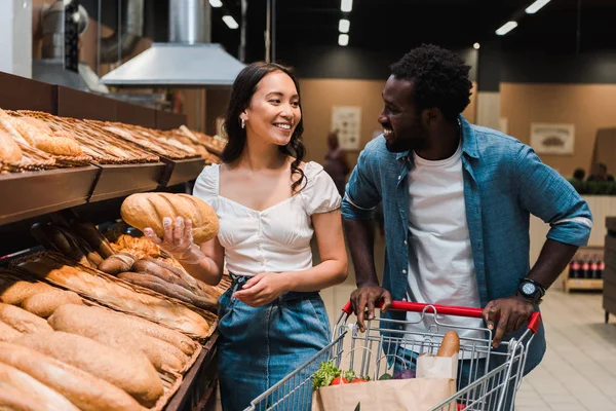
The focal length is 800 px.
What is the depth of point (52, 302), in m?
2.295
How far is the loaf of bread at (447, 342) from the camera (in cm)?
204.5
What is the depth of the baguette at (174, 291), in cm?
297.7
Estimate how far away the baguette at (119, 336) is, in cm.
212.9
